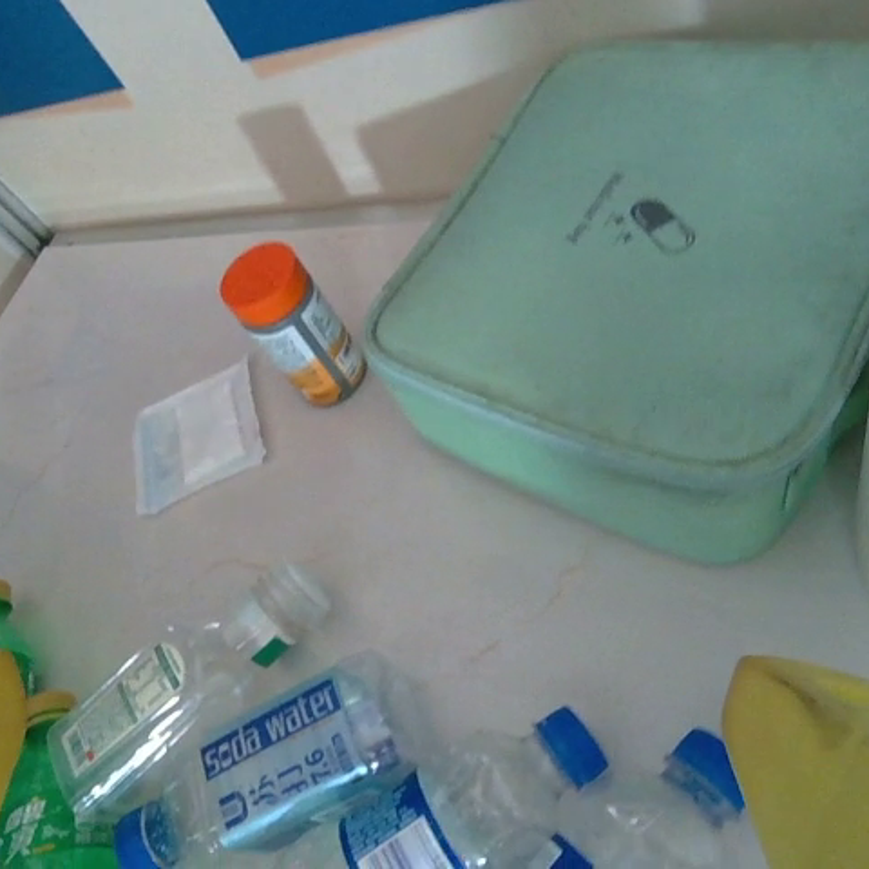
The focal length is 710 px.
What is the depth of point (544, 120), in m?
0.409
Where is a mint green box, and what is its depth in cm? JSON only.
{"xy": [630, 324], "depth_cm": 32.1}
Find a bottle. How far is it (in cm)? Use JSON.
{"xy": [38, 833], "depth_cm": 34.7}
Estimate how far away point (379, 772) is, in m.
0.305
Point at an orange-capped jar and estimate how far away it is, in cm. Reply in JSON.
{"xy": [268, 290], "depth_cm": 40.7}
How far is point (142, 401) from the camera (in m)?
0.571
